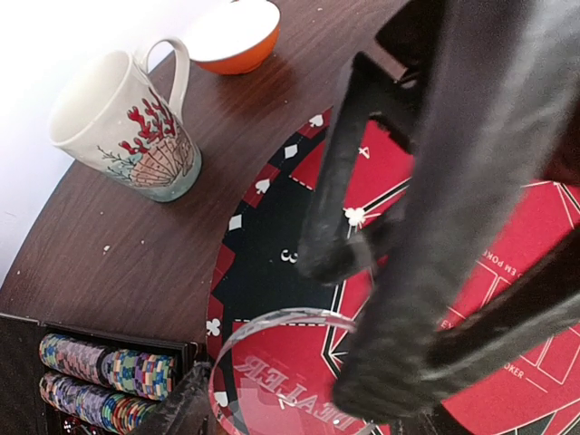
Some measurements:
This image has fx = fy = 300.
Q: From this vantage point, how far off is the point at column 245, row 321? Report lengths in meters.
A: 0.239 meters or so.
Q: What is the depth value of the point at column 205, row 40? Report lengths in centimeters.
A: Roughly 31.1 centimeters.
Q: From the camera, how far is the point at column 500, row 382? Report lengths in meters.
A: It's roughly 0.183 meters from the lens.
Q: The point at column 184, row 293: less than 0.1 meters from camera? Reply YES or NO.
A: NO
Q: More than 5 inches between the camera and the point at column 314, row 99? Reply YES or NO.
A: YES
